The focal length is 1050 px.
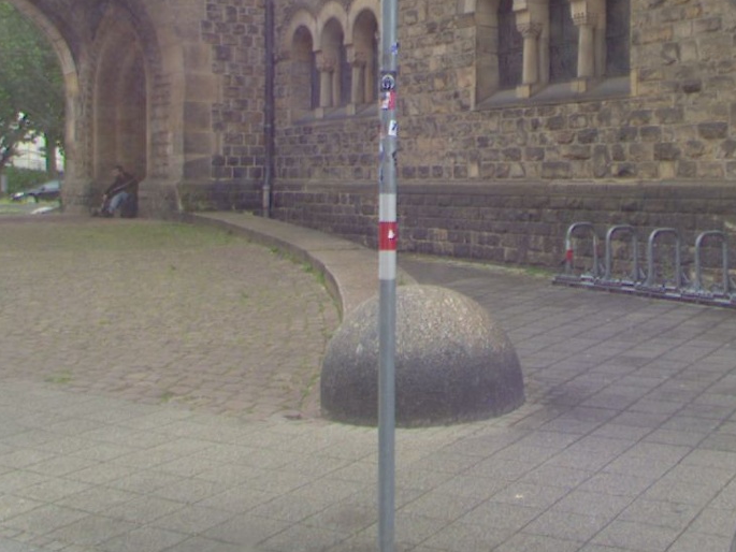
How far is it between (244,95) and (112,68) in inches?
187

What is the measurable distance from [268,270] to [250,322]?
128 inches

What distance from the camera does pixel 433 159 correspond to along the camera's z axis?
15.1 meters

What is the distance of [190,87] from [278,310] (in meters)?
9.29

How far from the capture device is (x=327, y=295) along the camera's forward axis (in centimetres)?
1086

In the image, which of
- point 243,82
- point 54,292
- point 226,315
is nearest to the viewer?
point 226,315

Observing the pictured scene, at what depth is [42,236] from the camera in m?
15.8

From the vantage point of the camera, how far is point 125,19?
68.8 feet

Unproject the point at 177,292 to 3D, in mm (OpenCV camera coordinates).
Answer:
(-2020, 153, 11318)

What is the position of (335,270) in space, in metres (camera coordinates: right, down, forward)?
(-0.35, -0.07, 11.26)

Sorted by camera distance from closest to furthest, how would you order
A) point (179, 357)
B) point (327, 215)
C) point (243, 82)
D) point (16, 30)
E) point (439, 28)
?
point (179, 357) < point (439, 28) < point (327, 215) < point (243, 82) < point (16, 30)

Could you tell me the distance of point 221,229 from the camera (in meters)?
17.2

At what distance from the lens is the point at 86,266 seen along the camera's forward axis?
13.1 m

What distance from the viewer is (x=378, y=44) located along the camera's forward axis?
16.9m

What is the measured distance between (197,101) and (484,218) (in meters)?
6.77

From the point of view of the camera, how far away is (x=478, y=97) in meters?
14.2

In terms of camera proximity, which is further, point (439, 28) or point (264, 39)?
point (264, 39)

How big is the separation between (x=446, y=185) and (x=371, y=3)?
136 inches

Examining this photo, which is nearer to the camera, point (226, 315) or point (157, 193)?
point (226, 315)

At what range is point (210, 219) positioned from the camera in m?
17.7

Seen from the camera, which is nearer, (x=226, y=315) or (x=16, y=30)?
(x=226, y=315)

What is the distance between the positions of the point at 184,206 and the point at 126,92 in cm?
508

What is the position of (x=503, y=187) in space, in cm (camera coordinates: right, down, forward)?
(176, -111, 1366)
